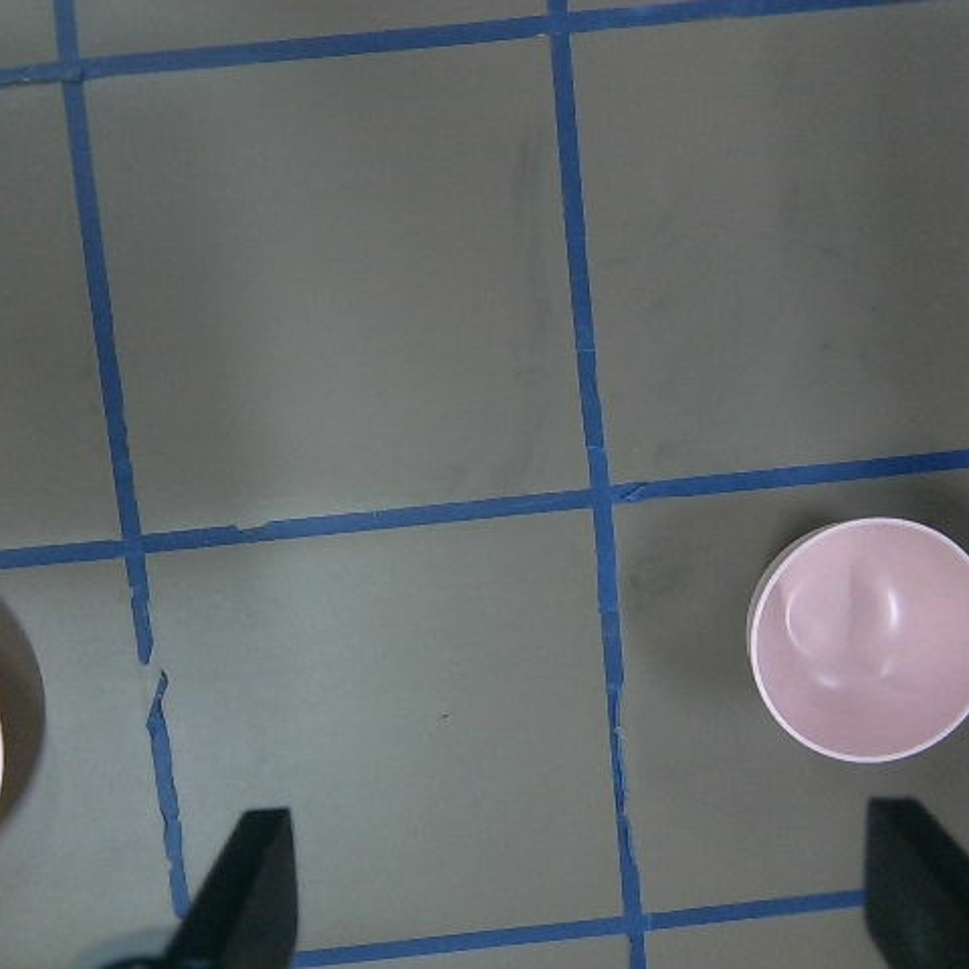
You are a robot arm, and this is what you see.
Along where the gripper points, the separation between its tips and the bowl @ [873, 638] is 33.9 centimeters.
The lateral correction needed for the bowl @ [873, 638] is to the right.
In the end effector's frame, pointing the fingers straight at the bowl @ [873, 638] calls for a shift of 18.2 centimeters right and 5.8 centimeters down.
